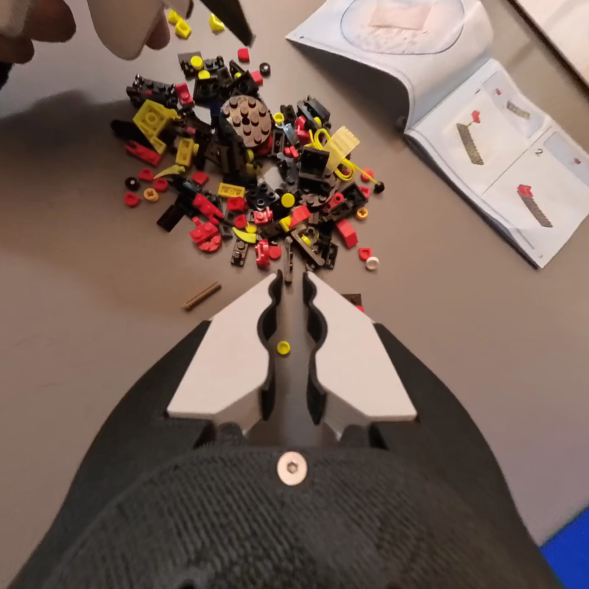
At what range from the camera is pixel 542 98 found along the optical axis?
200 millimetres

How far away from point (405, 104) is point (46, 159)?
0.815ft

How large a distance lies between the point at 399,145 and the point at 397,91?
0.149ft

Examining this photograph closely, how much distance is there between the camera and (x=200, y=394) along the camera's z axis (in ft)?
0.222

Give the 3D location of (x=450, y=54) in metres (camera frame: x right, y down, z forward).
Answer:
(0.106, -0.163, 0.170)

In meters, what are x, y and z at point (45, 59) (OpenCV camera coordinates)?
(-0.168, -0.158, 0.168)

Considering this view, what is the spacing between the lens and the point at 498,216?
0.570ft

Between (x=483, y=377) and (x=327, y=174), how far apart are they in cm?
16.3

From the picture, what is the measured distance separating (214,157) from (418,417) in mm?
175

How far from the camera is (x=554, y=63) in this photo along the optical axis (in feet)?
0.678

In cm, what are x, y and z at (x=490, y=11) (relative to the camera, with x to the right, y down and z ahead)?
(16.3, -23.6, 21.0)

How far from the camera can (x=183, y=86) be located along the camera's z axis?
167mm

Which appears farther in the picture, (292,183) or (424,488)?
(292,183)

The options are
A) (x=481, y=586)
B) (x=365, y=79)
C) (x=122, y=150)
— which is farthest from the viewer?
(x=365, y=79)

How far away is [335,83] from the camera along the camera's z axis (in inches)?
7.31

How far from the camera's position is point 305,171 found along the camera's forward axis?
0.155m

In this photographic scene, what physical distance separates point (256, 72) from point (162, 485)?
23.5cm

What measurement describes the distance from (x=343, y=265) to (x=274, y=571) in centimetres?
14.4

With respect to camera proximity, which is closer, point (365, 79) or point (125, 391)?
point (125, 391)

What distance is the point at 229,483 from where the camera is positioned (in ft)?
0.156

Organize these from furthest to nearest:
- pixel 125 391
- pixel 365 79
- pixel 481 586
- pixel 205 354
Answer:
pixel 365 79, pixel 125 391, pixel 205 354, pixel 481 586

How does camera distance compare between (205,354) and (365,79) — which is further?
(365,79)

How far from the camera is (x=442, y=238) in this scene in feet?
0.568
